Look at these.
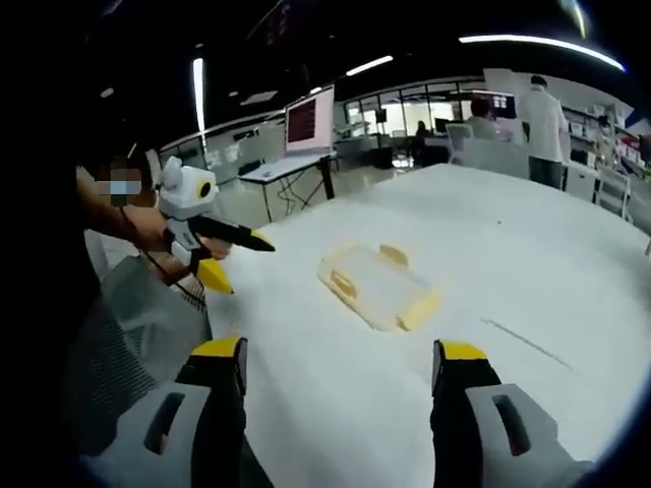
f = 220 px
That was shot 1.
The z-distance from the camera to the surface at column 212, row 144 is 425.6cm.
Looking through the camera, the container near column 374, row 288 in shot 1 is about 30.4cm away.
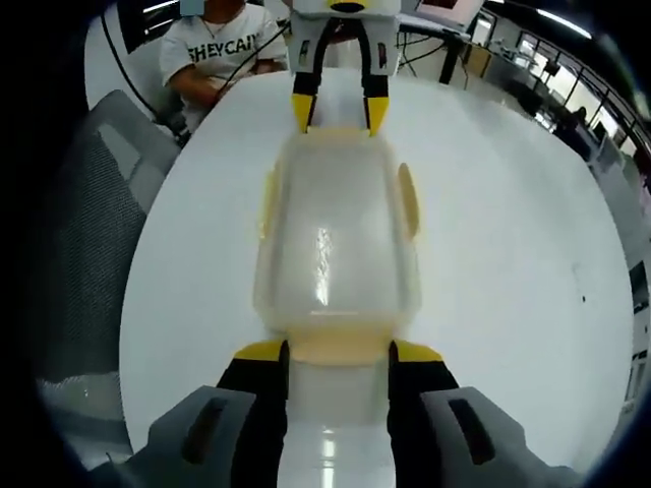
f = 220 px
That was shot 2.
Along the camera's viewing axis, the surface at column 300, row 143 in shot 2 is 22.1cm out.
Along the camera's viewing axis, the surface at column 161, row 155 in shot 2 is 22.3cm out.
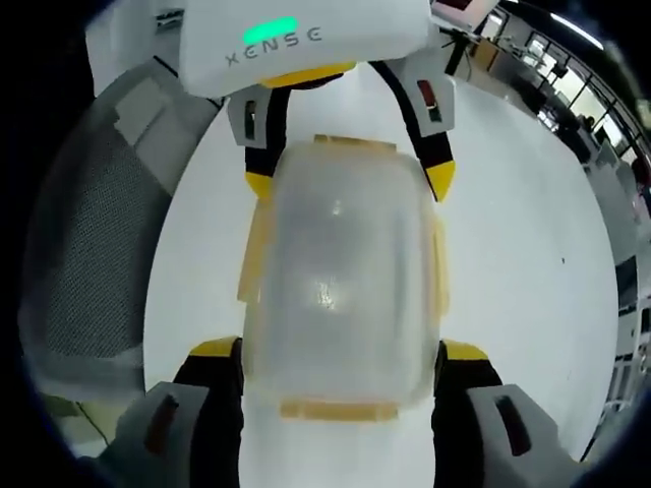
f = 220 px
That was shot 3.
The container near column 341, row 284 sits 10.9cm from the camera.
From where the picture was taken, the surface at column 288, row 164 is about 13.0cm away.
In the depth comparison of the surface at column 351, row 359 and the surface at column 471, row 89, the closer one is the surface at column 351, row 359.
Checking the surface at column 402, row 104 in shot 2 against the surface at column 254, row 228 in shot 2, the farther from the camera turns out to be the surface at column 402, row 104 in shot 2.
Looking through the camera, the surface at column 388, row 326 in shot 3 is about 10.3cm away.
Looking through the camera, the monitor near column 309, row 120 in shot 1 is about 70.6cm away.
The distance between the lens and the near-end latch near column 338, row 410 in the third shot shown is 8.8cm.
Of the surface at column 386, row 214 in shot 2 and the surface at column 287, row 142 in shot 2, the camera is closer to the surface at column 386, row 214 in shot 2.
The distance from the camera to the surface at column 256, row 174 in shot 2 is 20.9cm.
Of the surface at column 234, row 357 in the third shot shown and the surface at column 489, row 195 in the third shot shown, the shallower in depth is the surface at column 234, row 357 in the third shot shown.
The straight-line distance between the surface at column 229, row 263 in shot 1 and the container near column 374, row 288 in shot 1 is 33.9cm.
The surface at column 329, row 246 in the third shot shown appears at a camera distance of 11.5cm.
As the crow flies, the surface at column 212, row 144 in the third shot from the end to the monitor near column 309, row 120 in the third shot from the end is 502.4cm.
